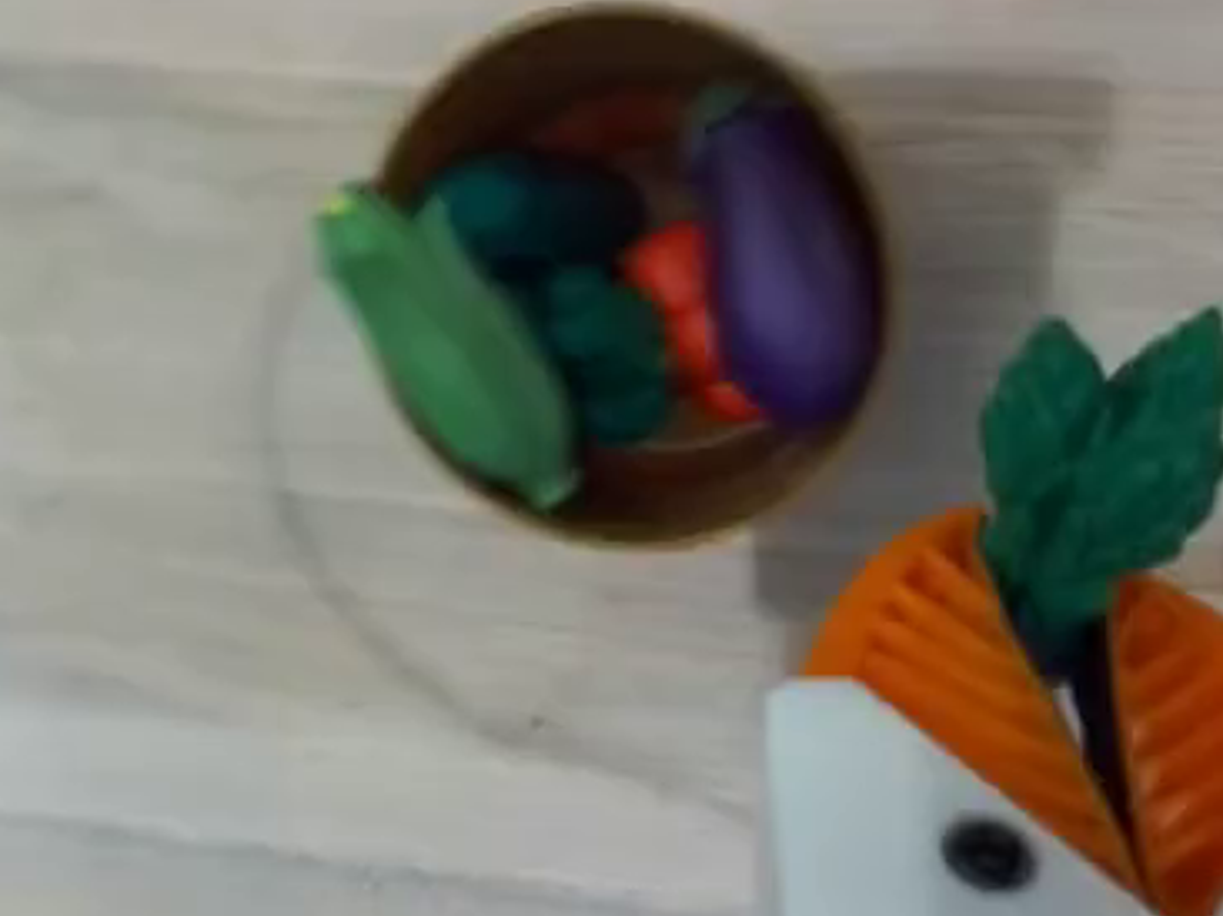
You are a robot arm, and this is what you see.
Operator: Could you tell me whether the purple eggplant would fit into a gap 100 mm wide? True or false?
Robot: true
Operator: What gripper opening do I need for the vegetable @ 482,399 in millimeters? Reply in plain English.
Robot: Somewhere near 38 mm.
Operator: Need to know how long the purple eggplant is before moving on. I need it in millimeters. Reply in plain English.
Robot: Approximately 89 mm.
